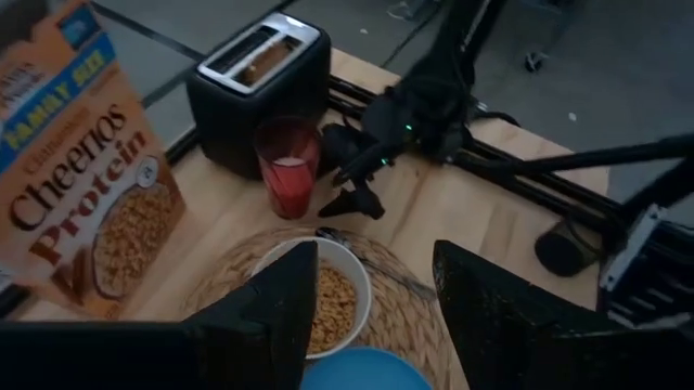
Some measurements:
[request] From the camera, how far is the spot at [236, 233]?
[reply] About 550mm
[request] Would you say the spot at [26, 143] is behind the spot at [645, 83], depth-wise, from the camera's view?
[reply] No
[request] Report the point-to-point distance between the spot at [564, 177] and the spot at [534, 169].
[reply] About 132mm
